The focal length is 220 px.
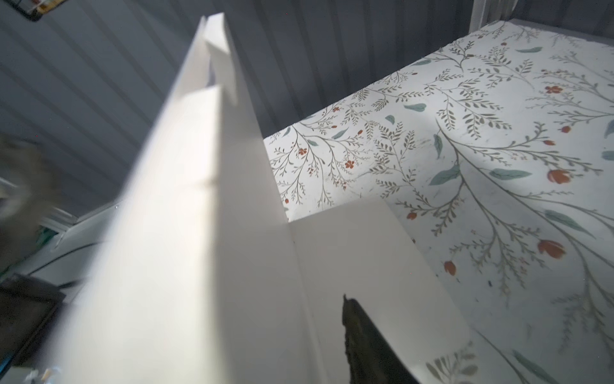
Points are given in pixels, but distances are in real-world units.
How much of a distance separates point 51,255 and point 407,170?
72.0 centimetres

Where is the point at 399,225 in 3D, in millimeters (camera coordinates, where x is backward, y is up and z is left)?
(-229, -37, -109)

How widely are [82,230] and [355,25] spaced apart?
69.1 cm

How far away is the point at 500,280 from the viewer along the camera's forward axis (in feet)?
0.568

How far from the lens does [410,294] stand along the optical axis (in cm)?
19.0

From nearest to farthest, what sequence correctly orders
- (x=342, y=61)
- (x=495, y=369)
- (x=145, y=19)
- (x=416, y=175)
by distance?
(x=495, y=369)
(x=416, y=175)
(x=145, y=19)
(x=342, y=61)

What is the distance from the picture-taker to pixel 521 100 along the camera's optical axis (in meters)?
0.258

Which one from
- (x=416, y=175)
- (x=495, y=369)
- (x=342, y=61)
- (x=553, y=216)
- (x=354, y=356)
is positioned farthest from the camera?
(x=342, y=61)

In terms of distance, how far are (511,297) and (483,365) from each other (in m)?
0.053

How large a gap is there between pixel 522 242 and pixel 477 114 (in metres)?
0.162

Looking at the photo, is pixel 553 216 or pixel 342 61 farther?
pixel 342 61

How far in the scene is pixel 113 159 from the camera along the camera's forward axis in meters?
0.440

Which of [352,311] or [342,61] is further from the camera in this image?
[342,61]

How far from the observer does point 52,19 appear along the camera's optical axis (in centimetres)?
29.3

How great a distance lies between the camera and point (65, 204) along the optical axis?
1.585 feet

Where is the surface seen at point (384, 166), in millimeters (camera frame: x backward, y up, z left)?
(-280, 27, -113)

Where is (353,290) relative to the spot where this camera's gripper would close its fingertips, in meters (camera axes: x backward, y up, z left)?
(-0.114, -0.042, -0.053)

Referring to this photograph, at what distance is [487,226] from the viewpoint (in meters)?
0.198

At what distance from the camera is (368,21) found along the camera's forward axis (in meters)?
0.373

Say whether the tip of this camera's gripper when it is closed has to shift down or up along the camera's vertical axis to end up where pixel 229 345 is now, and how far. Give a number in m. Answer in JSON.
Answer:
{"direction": "up", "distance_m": 0.017}

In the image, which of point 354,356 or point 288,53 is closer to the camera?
point 354,356

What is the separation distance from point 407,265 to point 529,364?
8.9 centimetres

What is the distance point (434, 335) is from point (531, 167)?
181mm

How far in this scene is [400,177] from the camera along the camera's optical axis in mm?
261

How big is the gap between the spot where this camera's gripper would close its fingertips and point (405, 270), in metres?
0.149

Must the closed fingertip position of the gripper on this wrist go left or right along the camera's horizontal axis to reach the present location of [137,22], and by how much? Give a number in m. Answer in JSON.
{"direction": "left", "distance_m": 0.232}

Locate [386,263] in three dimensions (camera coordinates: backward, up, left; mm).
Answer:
(-212, -69, -87)
